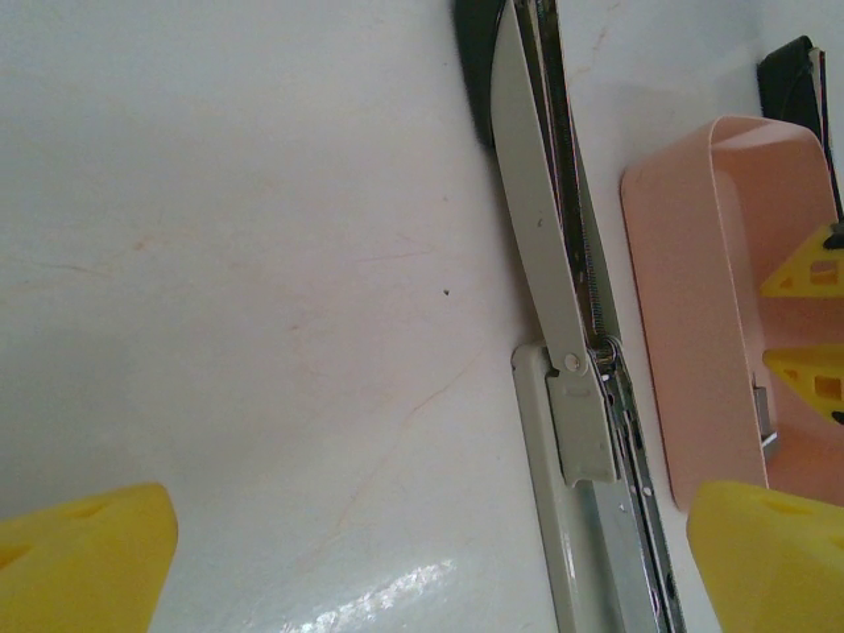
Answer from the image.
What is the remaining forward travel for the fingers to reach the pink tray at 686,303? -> 12.4 cm
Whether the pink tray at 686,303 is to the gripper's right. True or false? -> true
